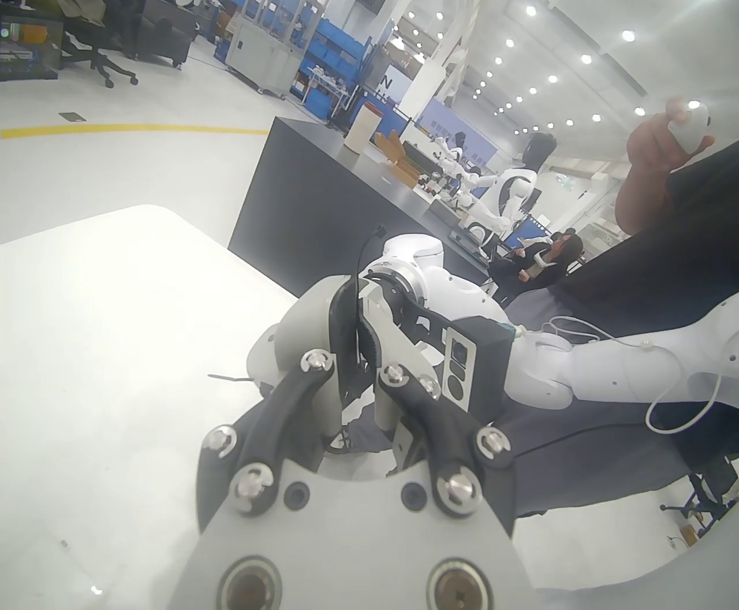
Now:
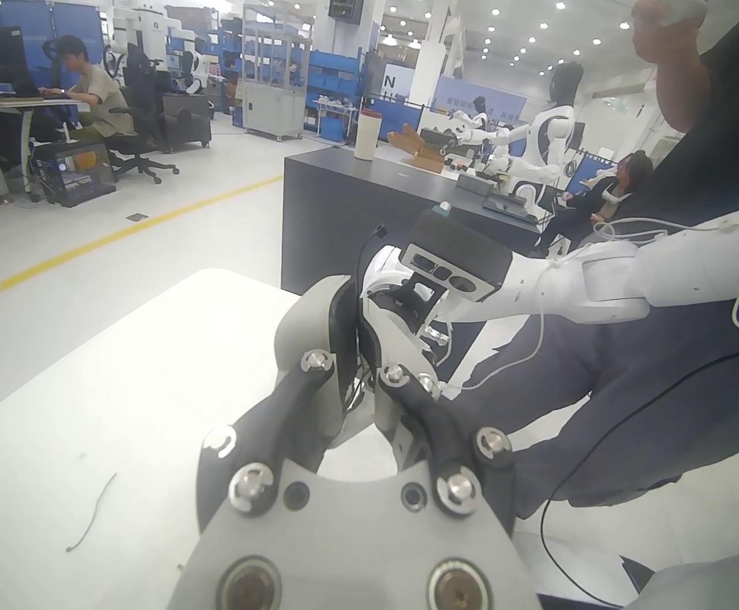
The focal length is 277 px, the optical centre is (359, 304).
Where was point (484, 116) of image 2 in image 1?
[459, 151]
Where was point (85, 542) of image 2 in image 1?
out of view
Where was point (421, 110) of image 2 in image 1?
[407, 121]
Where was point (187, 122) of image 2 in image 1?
[165, 34]
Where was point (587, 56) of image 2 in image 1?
[558, 132]
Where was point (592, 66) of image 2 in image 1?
[559, 142]
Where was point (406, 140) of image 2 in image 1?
[390, 146]
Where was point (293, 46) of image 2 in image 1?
[305, 5]
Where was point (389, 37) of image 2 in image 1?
[399, 39]
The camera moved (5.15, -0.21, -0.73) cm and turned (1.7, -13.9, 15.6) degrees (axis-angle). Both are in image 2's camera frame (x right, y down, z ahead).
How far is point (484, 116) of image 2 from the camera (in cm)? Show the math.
Match in image 1: (459, 151)
Lens distortion: small
Without the rotation = (459, 151) rotated by (-1.7, 13.9, -15.6) degrees = (489, 114)
Shift in x = 489 - 484 = 5 px, too small to triangulate
Estimated depth ≈ 422.1 cm
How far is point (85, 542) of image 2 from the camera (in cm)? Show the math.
Match in image 1: out of view, so can't triangulate
Estimated depth ≈ 27.9 cm
